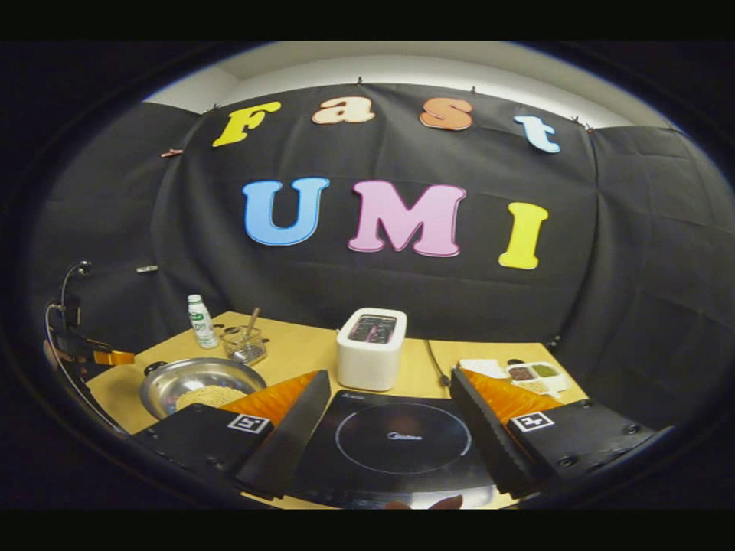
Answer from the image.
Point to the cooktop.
(396, 444)

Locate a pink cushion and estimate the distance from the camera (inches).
No pink cushion in this image.

